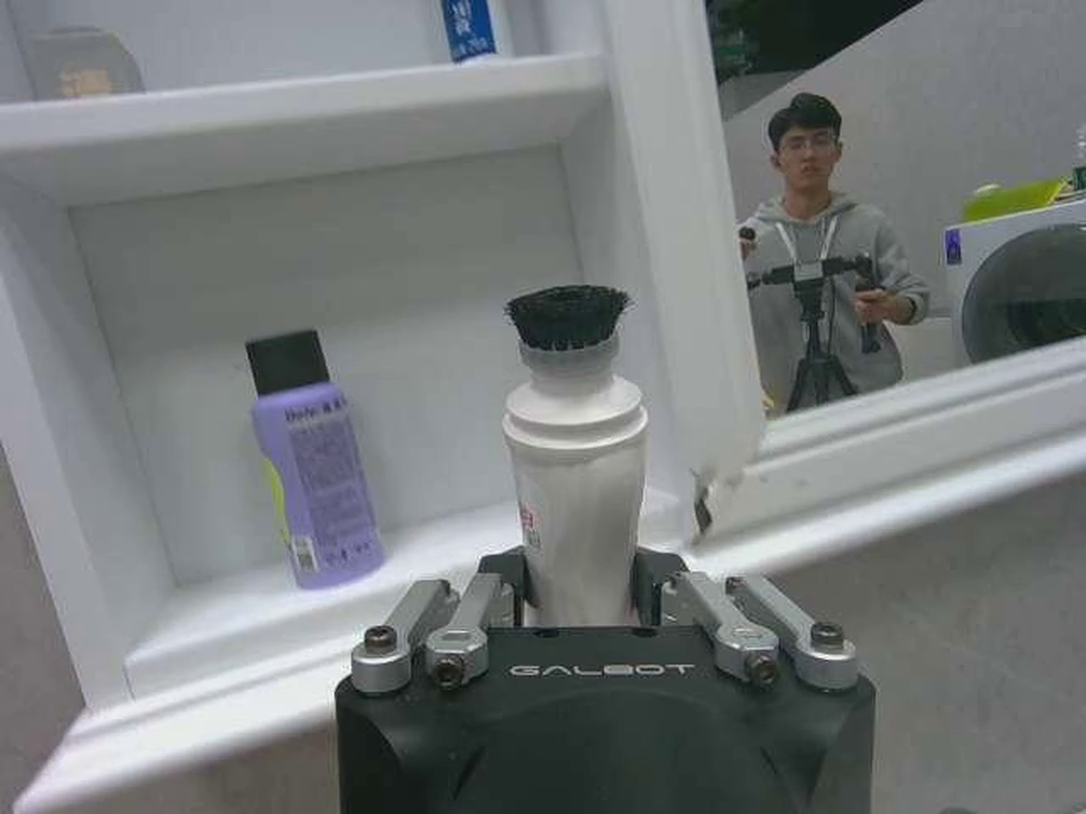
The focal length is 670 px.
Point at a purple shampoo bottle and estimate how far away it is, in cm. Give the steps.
Pixel: (314, 463)
Edge pixels: (280, 336), (344, 584)
Size in the image = sqrt((344 - 280)^2 + (584 - 336)^2) = 256 px
Actual size: about 12.0 cm
Depth = focal length * actual size / size in the image = 670 * 12.0 / 256 = 31.4 cm
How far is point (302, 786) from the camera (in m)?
0.38
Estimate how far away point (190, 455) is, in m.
0.34
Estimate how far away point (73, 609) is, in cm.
26.2
